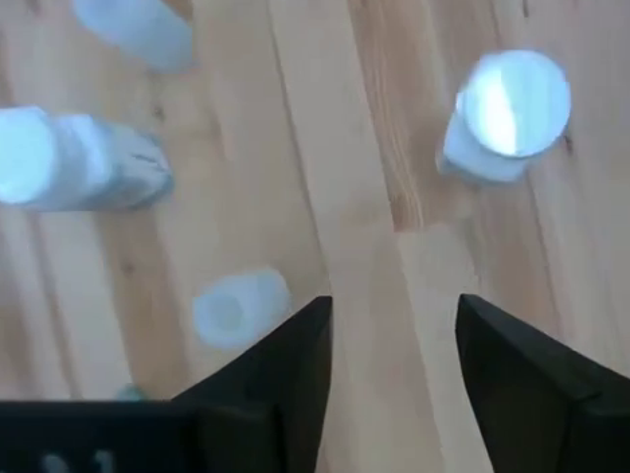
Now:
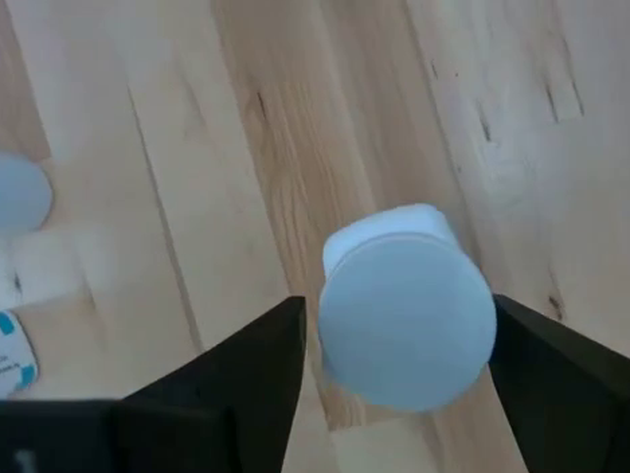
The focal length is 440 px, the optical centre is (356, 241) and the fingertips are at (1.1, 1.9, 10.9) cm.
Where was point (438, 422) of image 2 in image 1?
[477, 227]
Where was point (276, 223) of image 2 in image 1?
[366, 75]
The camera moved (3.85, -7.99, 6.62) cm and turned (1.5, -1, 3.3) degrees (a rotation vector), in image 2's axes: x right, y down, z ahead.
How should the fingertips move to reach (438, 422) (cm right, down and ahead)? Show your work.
In image 1: (477, 227)
Lens distortion: small
With the camera's turn undone = (477, 227) rotated by (-1.5, 1, -3.3) degrees = (485, 231)
Parallax in y = 231 - 422 = -191 px
Pixels from centre = 231 - 241 = -10 px
Depth = (focal length * move down - pixels from centre * move ahead) / parallax = (440 * (-7.99) - (-10) * 6.62) / (-191) = (-3515.6 - (-66.2)) / (-191) = -3449.4 / (-191) = 18.1 cm
Right of the camera = (x - centre x) * depth / focal length = (438 - 356) * 18.1 / 440 = 3.4 cm
Down from the camera = (y - centre y) * depth / focal length = (422 - 241) * 18.1 / 440 = 7.4 cm
Offset = (right, down, depth) - fingertips = (3.4, 7.4, 18.1) - (1.1, 1.9, 10.9) = (2.3, 5.5, 7.2) cm
Between the fingers? no
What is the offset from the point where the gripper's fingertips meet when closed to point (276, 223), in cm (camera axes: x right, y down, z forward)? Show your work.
In image 1: (366, 75)
Lens distortion: small
With the camera's turn undone = (366, 75) rotated by (-1.5, 1, -3.3) degrees = (364, 87)
Parallax in y = 87 - 223 = -136 px
Pixels from centre = 87 - 241 = -154 px
Depth = (focal length * move down - pixels from centre * move ahead) / parallax = (440 * (-7.99) - (-154) * 6.62) / (-136) = (-3515.6 - (-1019.48)) / (-136) = -2496.12 / (-136) = 18.4 cm
Right of the camera = (x - centre x) * depth / focal length = (276 - 356) * 18.4 / 440 = -3.3 cm
Down from the camera = (y - centre y) * depth / focal length = (223 - 241) * 18.4 / 440 = -0.8 cm
Offset = (right, down, depth) - fingertips = (-3.3, -0.8, 18.4) - (1.1, 1.9, 10.9) = (-4.4, -2.7, 7.5) cm
Between the fingers? no
